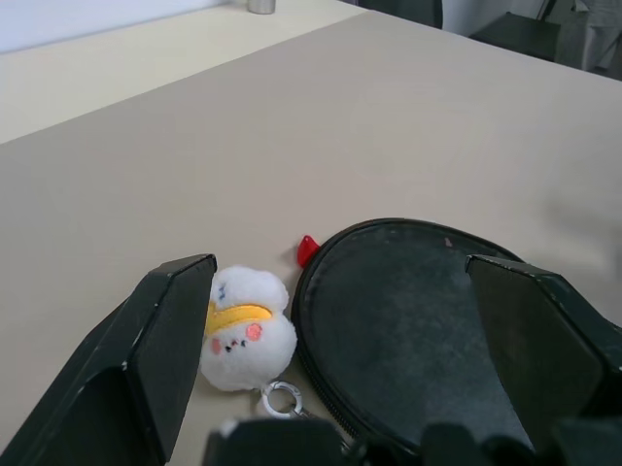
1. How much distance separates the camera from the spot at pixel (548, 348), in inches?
About 3 in.
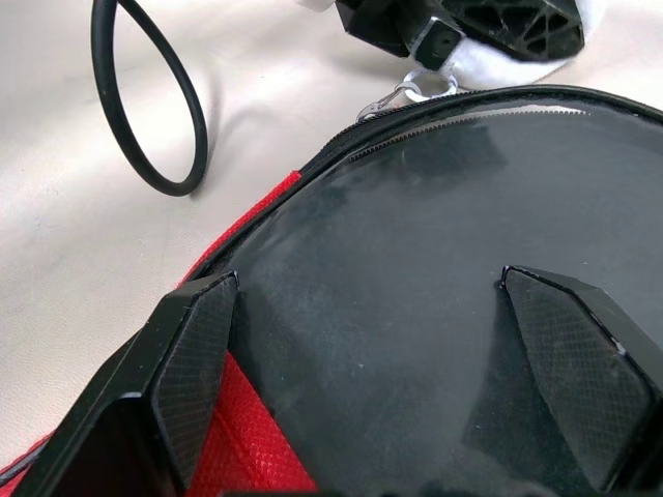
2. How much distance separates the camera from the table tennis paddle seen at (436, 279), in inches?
About 4 in.
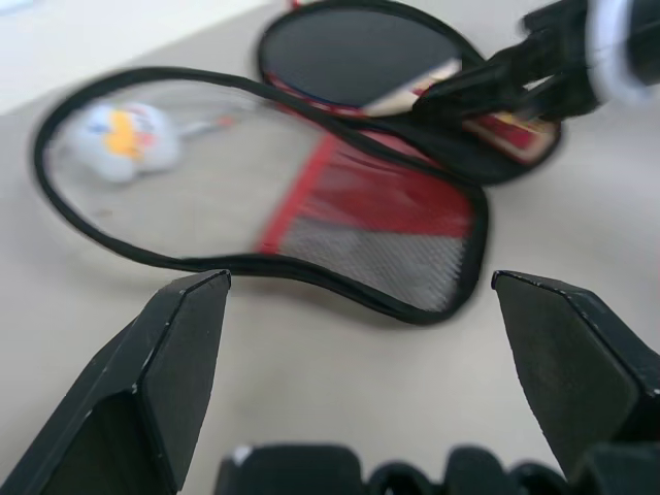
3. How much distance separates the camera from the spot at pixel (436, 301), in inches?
About 8 in.
